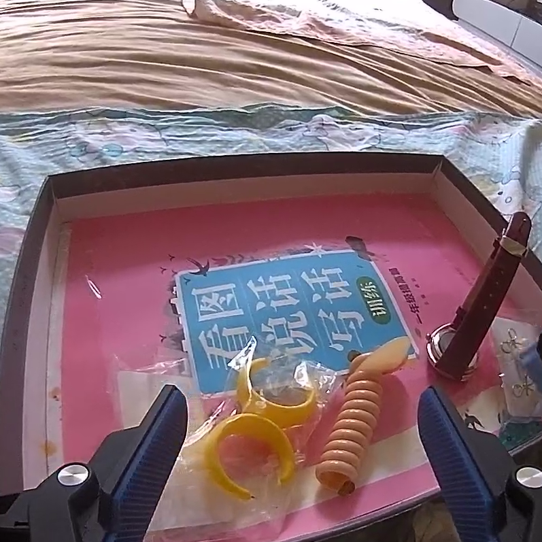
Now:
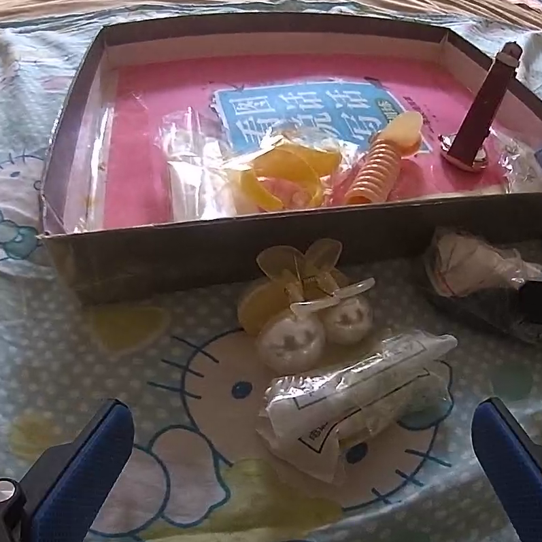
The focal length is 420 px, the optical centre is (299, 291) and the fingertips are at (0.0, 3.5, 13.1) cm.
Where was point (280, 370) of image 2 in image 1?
out of view
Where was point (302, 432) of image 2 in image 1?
out of view
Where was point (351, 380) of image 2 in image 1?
out of view
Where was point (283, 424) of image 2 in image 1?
out of view
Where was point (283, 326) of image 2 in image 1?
out of view
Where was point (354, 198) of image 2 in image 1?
[328, 474]
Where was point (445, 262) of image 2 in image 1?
[418, 538]
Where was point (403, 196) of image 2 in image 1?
[383, 444]
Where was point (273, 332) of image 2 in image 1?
out of view
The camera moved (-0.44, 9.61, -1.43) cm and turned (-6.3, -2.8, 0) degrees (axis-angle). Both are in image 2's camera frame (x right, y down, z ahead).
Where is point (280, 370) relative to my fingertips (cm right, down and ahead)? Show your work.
Match in image 1: out of view, so can't triangulate
Depth by eye ≈ 13.7 cm
Right of the camera = (x − centre x) × depth / focal length = (280 − 299) × 13.7 / 420 = -0.6 cm
Down from the camera = (y − centre y) × depth / focal length = (370 − 291) × 13.7 / 420 = 2.6 cm
Offset = (right, down, depth) − fingertips = (-0.6, 2.6, 13.7) − (0.0, 3.5, 13.1) = (-0.6, -0.9, 0.6) cm
Would closing now pinch that exact spot? maybe
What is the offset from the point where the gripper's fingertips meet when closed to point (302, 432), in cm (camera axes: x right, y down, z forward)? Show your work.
Match in image 1: out of view, so can't triangulate
Depth by eye ≈ 11.4 cm
Right of the camera ≈ 0.1 cm
Down from the camera ≈ 4.0 cm
Offset = (right, down, depth) − fingertips = (0.1, 4.0, 11.4) − (0.0, 3.5, 13.1) = (0.1, 0.5, -1.7) cm
Would closing now pinch that exact spot? yes
